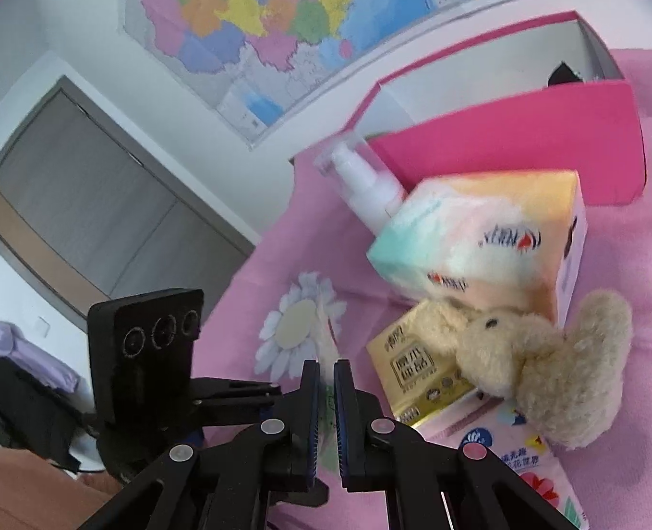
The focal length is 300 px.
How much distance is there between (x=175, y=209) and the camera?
4.361ft

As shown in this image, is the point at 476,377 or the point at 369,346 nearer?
the point at 476,377

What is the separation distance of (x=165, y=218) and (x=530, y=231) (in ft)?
4.934

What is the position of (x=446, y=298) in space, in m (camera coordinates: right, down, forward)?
(0.072, 0.019, 0.166)

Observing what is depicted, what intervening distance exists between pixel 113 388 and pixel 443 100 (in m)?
0.425

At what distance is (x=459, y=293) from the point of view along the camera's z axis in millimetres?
151

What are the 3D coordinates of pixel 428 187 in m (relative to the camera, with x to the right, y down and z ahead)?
(0.072, -0.056, 0.196)

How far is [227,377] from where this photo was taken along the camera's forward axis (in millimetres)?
339

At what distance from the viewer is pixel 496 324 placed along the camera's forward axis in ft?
0.342

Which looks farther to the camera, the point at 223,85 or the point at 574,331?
the point at 223,85

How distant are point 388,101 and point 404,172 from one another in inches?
7.25

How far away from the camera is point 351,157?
206 millimetres

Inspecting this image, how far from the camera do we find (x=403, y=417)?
5.23 inches

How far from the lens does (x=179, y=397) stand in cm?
16.6

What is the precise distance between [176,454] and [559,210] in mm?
175

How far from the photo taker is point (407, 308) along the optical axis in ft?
0.700

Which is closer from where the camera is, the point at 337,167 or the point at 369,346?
the point at 369,346

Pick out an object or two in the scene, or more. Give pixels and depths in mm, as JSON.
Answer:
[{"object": "pink box", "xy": [517, 152], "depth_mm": 150}]
